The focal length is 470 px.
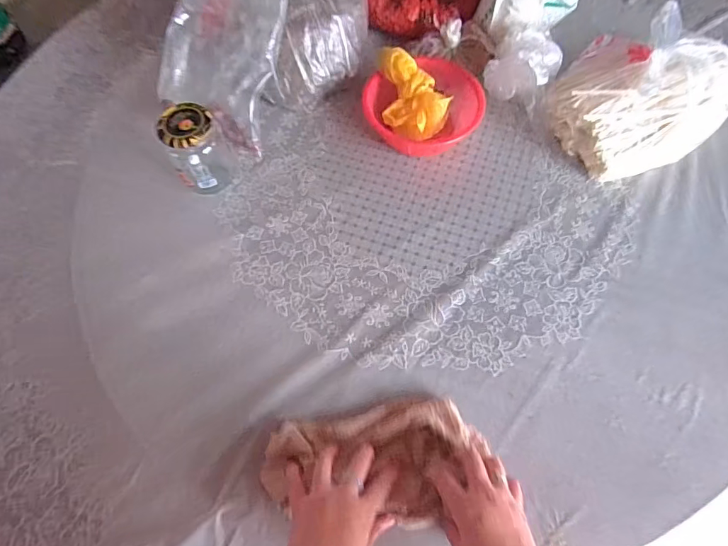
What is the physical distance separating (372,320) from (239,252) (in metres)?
0.213

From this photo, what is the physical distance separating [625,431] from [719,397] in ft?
0.416

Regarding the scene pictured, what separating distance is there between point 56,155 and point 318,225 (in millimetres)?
467

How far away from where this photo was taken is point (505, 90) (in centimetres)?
72.4

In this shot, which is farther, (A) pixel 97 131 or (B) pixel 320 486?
(A) pixel 97 131

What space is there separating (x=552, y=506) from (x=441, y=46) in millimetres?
682

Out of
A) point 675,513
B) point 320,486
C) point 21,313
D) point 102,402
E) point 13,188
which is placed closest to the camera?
point 320,486

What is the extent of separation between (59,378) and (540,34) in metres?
0.845

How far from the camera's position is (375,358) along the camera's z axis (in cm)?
59.1

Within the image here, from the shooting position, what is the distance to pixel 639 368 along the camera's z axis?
22.95 inches

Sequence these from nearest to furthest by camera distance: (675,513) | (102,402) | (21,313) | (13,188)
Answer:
(675,513) < (102,402) < (21,313) < (13,188)

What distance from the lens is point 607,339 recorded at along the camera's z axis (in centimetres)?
60.1

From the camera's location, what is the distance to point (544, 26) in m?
0.725

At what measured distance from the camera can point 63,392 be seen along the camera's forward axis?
60.5cm

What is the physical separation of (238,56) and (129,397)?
497 mm

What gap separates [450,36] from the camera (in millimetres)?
763

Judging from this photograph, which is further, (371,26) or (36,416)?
(371,26)

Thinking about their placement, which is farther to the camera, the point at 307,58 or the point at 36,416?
the point at 307,58

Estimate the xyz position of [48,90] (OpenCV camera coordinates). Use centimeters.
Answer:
(-56.4, -32.6, 84.2)

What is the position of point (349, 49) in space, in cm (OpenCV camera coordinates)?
(-2.2, -34.4, 72.4)

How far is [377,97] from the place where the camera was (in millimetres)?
725

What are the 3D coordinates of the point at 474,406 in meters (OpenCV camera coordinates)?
(0.133, 0.161, 0.569)

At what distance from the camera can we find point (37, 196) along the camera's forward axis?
739 mm
